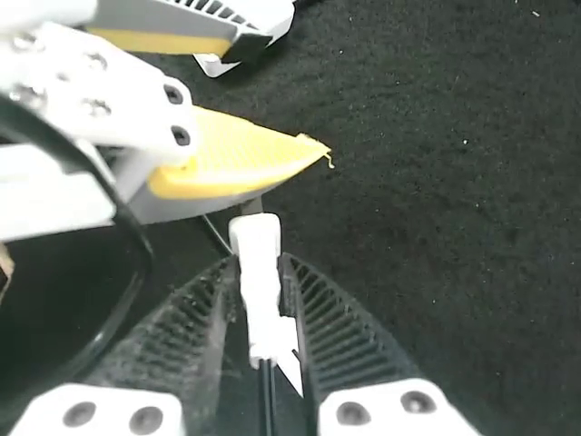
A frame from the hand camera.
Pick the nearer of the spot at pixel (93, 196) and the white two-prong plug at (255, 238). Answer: Looking at the spot at pixel (93, 196) and the white two-prong plug at (255, 238), the camera sits closer to the spot at pixel (93, 196).
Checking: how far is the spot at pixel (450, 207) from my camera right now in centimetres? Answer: The spot at pixel (450, 207) lies at roughly 20.4 centimeters from the camera.
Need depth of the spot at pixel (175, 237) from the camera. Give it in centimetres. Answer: From the look of it, the spot at pixel (175, 237) is 18.9 centimeters from the camera.
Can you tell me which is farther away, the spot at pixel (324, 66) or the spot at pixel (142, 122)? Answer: Measured from the camera, the farther of the spot at pixel (324, 66) and the spot at pixel (142, 122) is the spot at pixel (324, 66).
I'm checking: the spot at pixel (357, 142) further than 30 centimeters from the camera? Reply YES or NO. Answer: NO
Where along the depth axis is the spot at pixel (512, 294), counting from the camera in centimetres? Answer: The image puts the spot at pixel (512, 294) at a depth of 20.3 centimeters.
